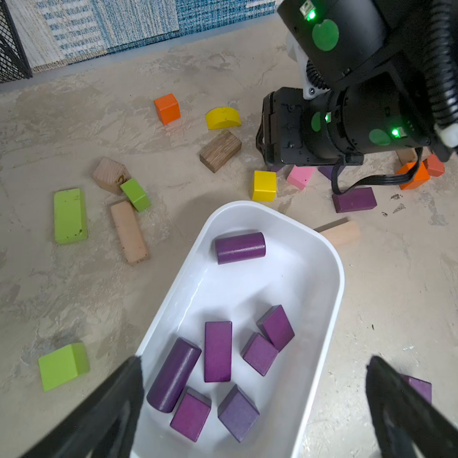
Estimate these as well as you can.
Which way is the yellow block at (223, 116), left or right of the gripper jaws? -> Left.
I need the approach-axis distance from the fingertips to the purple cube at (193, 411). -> Approximately 3.1 inches.
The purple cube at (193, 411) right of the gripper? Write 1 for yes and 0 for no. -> 0
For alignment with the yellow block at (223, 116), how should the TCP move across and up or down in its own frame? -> Left 1.9 inches / up 1.8 inches.
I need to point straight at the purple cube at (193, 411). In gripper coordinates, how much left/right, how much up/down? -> Left 2.3 inches / down 6.8 inches.
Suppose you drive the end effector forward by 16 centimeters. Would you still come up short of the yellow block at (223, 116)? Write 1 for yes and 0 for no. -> 1
